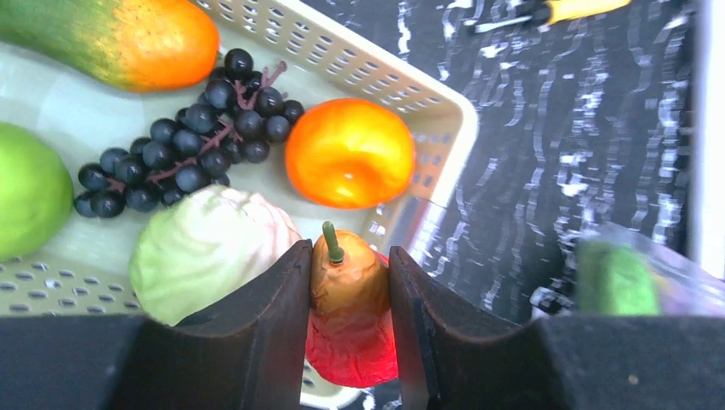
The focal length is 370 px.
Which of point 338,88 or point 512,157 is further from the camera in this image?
point 512,157

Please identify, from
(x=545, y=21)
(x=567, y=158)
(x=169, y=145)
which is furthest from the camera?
(x=567, y=158)

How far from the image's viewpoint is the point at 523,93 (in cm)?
32.0

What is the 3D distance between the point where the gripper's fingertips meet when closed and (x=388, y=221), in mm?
117

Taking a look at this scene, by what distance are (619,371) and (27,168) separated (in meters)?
0.254

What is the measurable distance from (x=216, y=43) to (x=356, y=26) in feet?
0.353

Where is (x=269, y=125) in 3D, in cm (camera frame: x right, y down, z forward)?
(-5.5, -5.3, 23.5)

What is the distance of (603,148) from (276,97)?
0.310 meters

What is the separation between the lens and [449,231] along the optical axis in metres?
0.323

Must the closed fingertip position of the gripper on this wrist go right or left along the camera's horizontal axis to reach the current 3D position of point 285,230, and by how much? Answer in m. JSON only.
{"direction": "left", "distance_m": 0.037}

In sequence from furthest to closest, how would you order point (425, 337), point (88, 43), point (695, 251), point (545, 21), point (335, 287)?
point (695, 251)
point (545, 21)
point (88, 43)
point (335, 287)
point (425, 337)

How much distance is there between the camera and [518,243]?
0.343 m

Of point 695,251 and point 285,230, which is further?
point 695,251

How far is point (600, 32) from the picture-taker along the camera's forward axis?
0.329 m

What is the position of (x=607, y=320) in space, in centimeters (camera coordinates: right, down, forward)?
(2.3, 1.0, 3.3)

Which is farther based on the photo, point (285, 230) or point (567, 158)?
point (567, 158)

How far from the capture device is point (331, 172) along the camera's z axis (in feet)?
0.759

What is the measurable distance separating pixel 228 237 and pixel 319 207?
0.106 meters

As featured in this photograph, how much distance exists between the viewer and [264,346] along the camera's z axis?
0.066 metres

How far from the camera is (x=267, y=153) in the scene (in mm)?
244

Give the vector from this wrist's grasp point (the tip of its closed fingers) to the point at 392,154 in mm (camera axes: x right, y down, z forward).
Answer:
(25, -51, 76)

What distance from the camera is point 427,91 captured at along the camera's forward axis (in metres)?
0.220

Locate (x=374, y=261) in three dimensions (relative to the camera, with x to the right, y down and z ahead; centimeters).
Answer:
(0.7, 1.9, 13.2)

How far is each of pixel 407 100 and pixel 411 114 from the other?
0.063ft

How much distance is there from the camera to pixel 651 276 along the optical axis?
11.81 inches

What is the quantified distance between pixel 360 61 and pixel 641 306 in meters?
0.285

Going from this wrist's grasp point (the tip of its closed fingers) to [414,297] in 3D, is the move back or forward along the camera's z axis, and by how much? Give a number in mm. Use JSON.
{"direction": "back", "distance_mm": 59}
